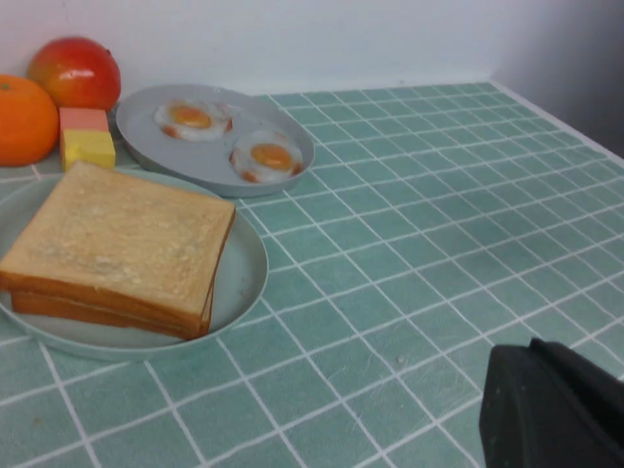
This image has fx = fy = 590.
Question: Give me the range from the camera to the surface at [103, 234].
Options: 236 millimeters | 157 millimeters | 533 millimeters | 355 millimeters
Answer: 355 millimeters

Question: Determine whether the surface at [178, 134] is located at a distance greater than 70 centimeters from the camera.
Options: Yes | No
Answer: No

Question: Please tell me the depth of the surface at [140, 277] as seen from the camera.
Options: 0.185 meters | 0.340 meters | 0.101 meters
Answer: 0.340 meters

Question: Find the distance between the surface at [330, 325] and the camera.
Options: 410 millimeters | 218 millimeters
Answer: 410 millimeters

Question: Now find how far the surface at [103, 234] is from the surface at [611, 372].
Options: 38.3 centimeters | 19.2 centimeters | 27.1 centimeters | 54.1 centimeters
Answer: 38.3 centimeters

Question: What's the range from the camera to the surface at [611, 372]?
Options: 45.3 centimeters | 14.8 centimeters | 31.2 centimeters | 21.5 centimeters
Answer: 45.3 centimeters

